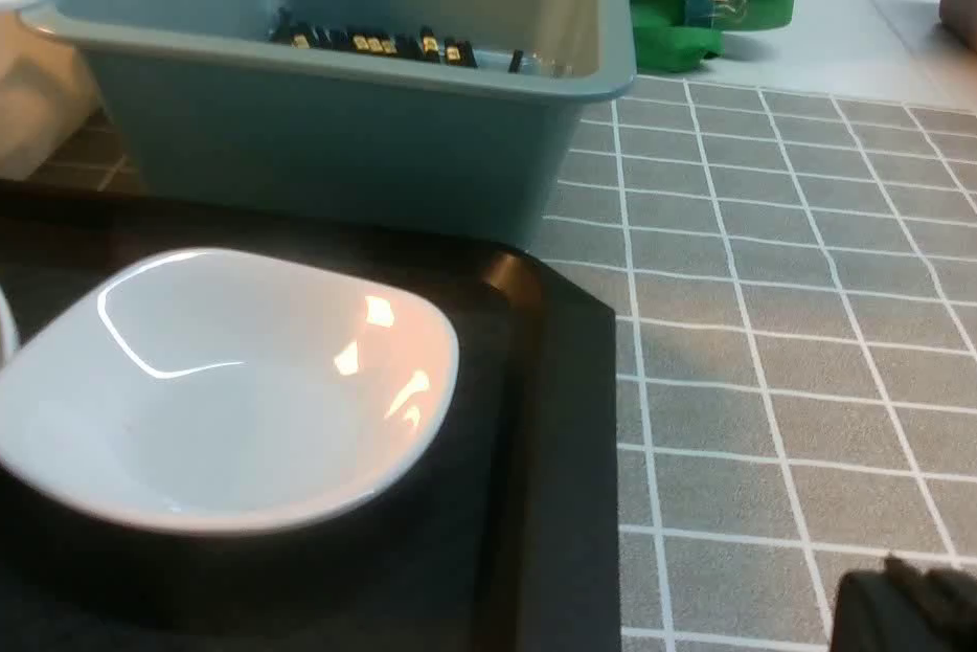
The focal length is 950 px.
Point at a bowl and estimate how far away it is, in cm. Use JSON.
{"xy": [218, 405], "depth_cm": 33.7}
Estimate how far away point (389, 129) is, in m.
0.417
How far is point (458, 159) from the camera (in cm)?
43.0
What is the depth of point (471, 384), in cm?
38.0
